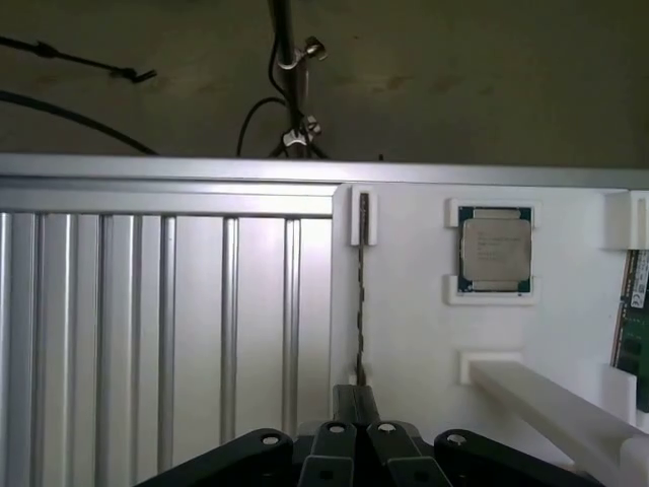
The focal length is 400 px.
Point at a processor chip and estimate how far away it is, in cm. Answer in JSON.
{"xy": [494, 233], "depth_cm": 23.9}
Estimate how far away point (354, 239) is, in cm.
22.7
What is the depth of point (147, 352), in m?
0.252
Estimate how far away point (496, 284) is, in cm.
24.0
